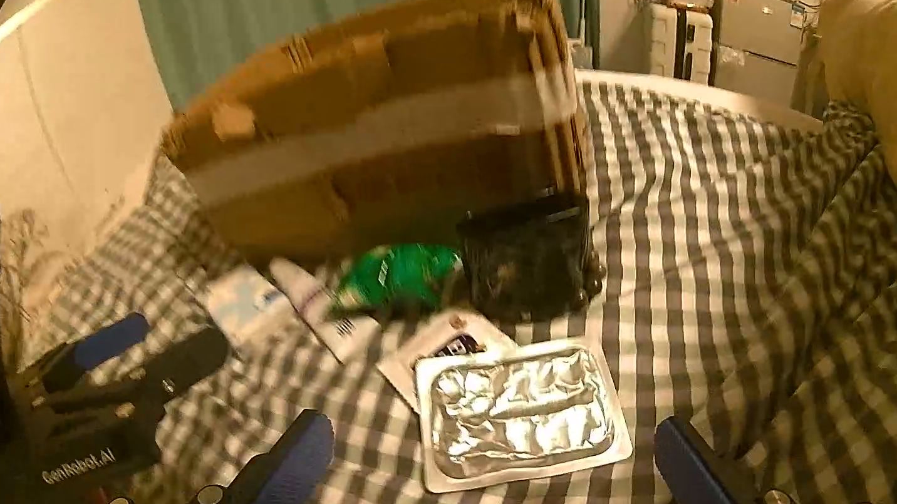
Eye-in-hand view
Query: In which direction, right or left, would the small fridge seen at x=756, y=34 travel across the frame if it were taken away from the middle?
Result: Right
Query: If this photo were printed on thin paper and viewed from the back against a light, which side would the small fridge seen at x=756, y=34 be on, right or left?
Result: Left
